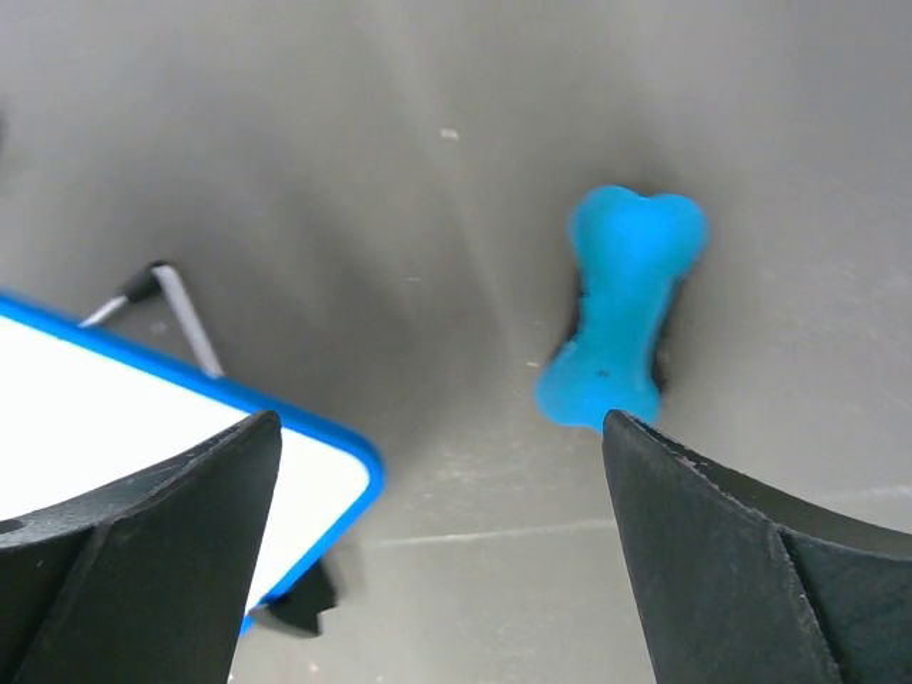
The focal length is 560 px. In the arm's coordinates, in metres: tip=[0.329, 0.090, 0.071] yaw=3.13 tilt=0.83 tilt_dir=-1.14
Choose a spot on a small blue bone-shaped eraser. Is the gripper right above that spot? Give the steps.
Small blue bone-shaped eraser: at (620, 307)
Spot straight below the gripper: (509, 383)
Error right in the picture ≈ 0.041 m
Error up in the picture ≈ 0.029 m
Picture right, in the arm's axes = (cos(yaw), sin(yaw)) = (cos(3.13), sin(3.13)) = (-1.000, 0.012)
Picture up, in the arm's axes = (-sin(yaw), cos(yaw)) = (-0.012, -1.000)
Move = error right × picture right + error up × picture up = 0.041 × (-1.000, 0.012) + 0.029 × (-0.012, -1.000) = (-0.041, -0.029) m
New position = tip + move = (0.329, 0.090) + (-0.041, -0.029) = (0.288, 0.061) m
Distance to move = √((-0.041)² + (-0.029)²) = 0.050 m
Lined up (within 0.02 m)? 0.050 ≥ 0.02, so no
